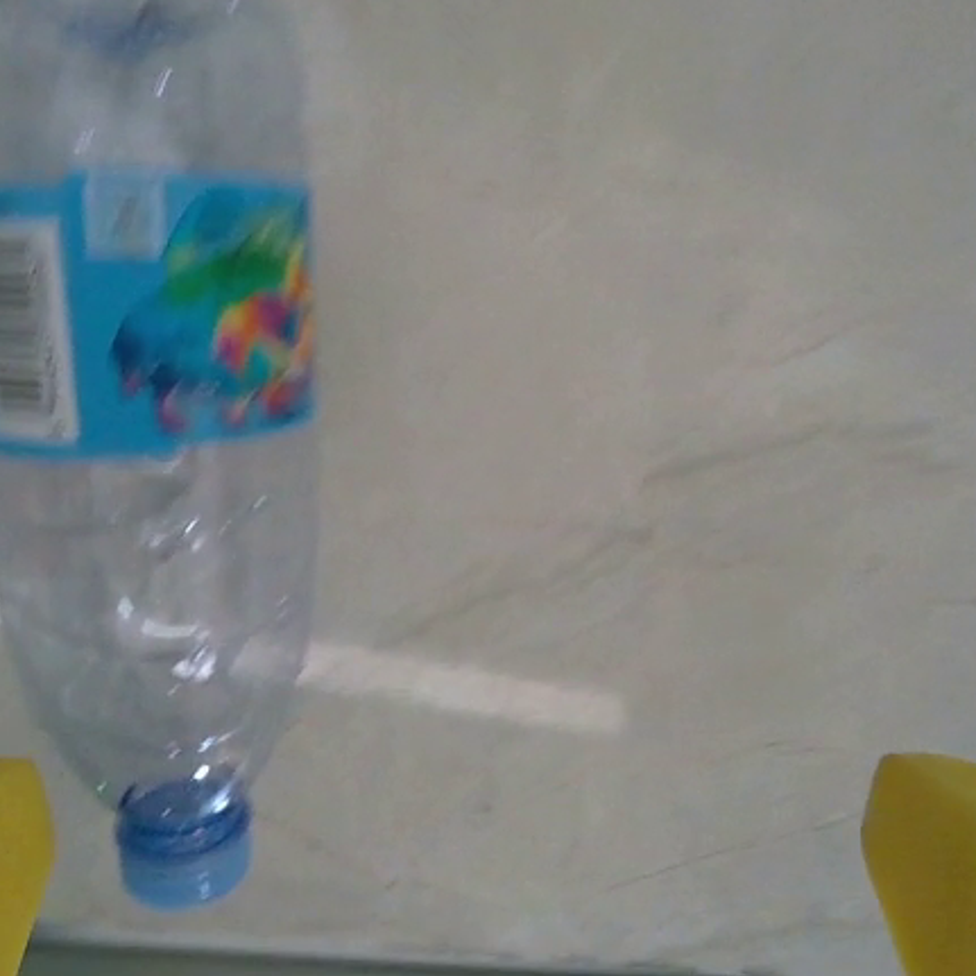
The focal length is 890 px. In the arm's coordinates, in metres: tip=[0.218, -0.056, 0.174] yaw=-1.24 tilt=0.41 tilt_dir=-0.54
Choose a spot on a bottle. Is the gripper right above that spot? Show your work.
Bottle: pixel (116, 146)
Where the gripper would land: (297, 538)
Offset right in the image ≈ -0.031 m
Offset up in the image ≈ 0.077 m
Image right, in the arm's axes = (cos(yaw), sin(yaw)) = (cos(-1.24), sin(-1.24)) = (0.325, -0.946)
Image up, in the arm's axes = (-sin(yaw), cos(yaw)) = (0.946, 0.325)
Move = offset right * image right + offset up * image up = -0.031 * (0.325, -0.946) + 0.077 * (0.946, 0.325) = (0.063, 0.054) m
Target = tip + move = (0.218, -0.056) + (0.063, 0.054) = (0.281, -0.002) m
Distance to move = sqrt(0.063^2 + 0.054^2) = 0.083 m
Lined up (within 0.02 m)? 0.083 >= 0.02, so no
